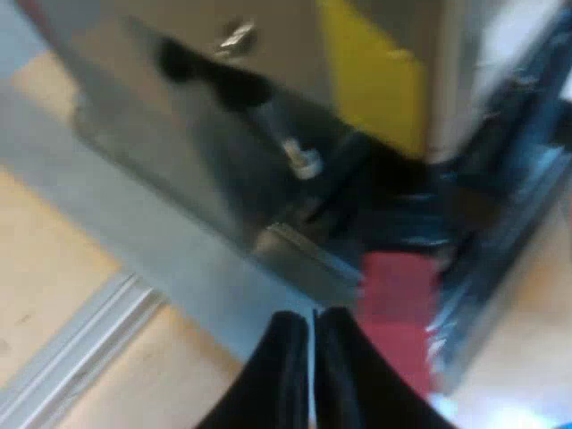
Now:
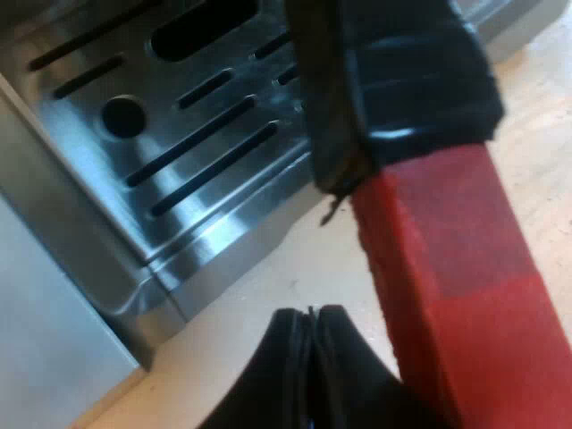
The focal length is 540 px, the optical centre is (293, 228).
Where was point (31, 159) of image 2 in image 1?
[341, 270]
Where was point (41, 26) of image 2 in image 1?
[319, 183]
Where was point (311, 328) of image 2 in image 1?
on the gripper
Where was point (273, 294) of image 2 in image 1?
[520, 336]
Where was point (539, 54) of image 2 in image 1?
out of view
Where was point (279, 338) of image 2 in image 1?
on the gripper
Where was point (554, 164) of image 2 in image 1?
out of view
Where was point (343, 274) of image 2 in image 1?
out of view
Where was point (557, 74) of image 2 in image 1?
out of view
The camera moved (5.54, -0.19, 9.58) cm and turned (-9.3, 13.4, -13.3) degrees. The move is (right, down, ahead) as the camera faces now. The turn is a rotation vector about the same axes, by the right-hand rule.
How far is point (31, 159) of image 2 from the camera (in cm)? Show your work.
Match in image 1: (341, 270)
Lens distortion: small
Corrected for the turn = (341, 270) rotated by (9.3, -13.4, 13.3) degrees = (214, 178)
Disparity in x = 214 − 31 = 183 px
Pixels from centre = 214 − 293 = -79 px
Depth = (focal length × move right − pixels from centre × move ahead) / disparity = (540 × 5.54 − (-79) × 9.58) / 183 = (2991.6 − (-756.82)) / 183 = 3748.42 / 183 = 20.5 cm
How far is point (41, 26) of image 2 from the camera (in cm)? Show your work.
Match in image 1: (319, 183)
Lens distortion: small
Corrected for the turn = (319, 183) rotated by (9.3, -13.4, 13.3) degrees = (212, 84)
Disparity in x = 212 − 41 = 171 px
Pixels from centre = 212 − 293 = -81 px
Depth = (focal length × move right − pixels from centre × move ahead) / disparity = (540 × 5.54 − (-81) × 9.58) / 171 = (2991.6 − (-775.98)) / 171 = 3767.58 / 171 = 22.0 cm
